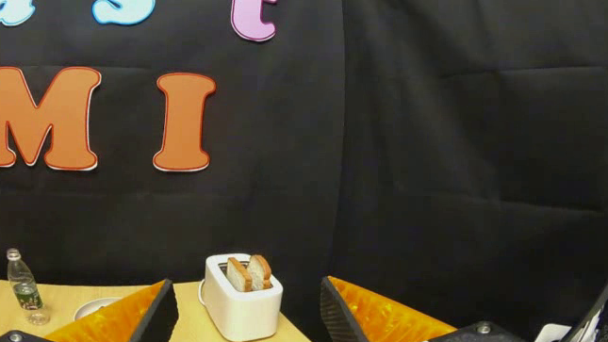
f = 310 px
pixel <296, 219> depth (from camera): 1.012 metres
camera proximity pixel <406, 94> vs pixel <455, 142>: pixel <455, 142>
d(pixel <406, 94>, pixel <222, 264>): 0.712 metres
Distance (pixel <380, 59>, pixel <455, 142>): 0.401 metres
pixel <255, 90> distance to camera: 0.867 metres
